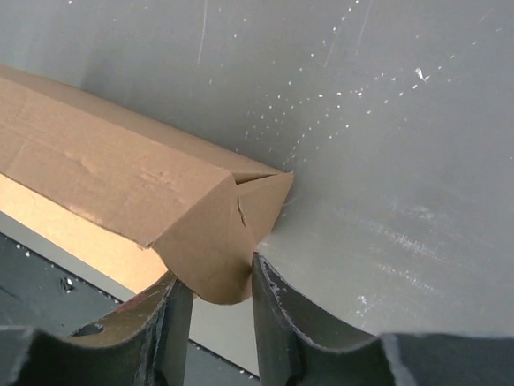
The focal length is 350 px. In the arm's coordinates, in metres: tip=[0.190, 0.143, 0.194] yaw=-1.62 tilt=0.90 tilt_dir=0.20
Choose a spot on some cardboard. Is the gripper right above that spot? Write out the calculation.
Cardboard: pixel (130, 193)
Going straight down, the gripper lands at: (222, 261)
Error right in the image ≈ -0.026 m
Error up in the image ≈ 0.028 m
Image right, in the arm's axes = (cos(yaw), sin(yaw)) = (cos(-1.62), sin(-1.62)) = (-0.049, -0.999)
Image up, in the arm's axes = (-sin(yaw), cos(yaw)) = (0.999, -0.049)
Move = error right * image right + error up * image up = -0.026 * (-0.049, -0.999) + 0.028 * (0.999, -0.049) = (0.029, 0.025) m
Target = tip + move = (0.190, 0.143) + (0.029, 0.025) = (0.219, 0.168) m
Length of the move = sqrt(0.029^2 + 0.025^2) = 0.038 m
Lined up (within 0.02 m)? 0.038 >= 0.02, so no
